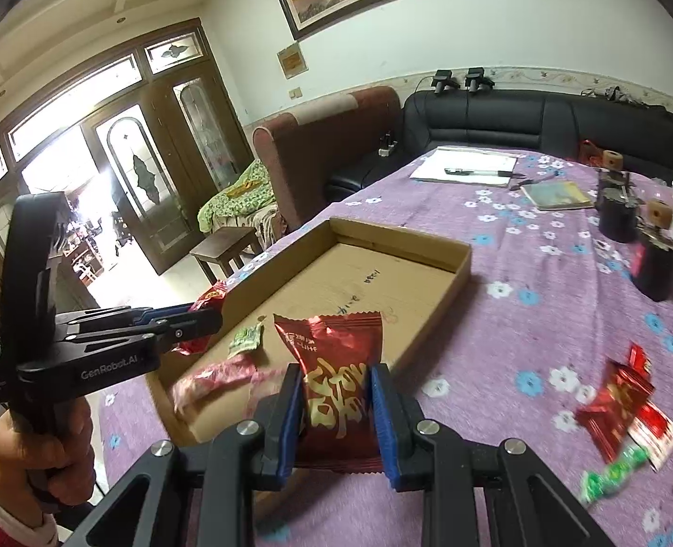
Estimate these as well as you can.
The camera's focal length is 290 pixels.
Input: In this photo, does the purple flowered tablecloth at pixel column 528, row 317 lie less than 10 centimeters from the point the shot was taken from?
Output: no
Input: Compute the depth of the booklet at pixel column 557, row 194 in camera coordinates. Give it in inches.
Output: 13.5 inches
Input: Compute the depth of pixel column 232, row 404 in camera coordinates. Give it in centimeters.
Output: 22.9 centimeters
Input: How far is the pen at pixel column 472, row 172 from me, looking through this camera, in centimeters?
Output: 47.6 centimeters
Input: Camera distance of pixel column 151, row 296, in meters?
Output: 2.369 meters
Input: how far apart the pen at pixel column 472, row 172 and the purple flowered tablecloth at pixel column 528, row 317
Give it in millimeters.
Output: 357 millimeters
